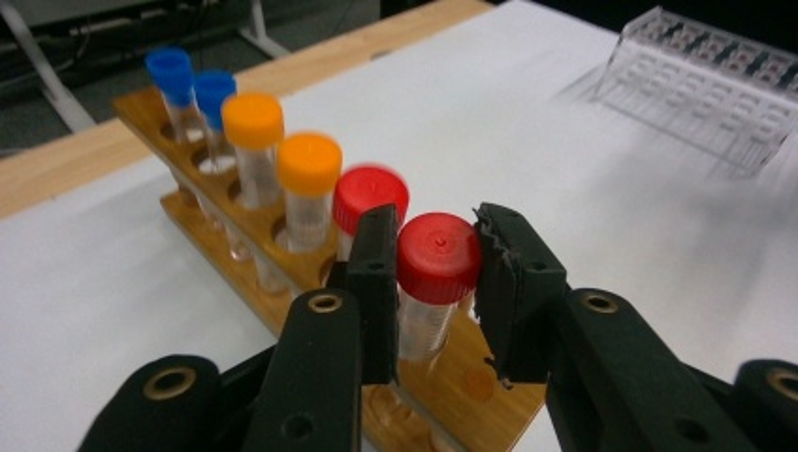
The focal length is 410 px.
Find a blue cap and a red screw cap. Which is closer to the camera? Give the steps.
Blue cap: at (215, 81), depth ≈ 16.0 cm
Red screw cap: at (439, 257), depth ≈ 9.2 cm
Comparison: 9.2 < 16.0
Answer: red screw cap
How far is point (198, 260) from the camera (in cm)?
24.9
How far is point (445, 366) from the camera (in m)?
0.128
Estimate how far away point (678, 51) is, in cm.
35.4
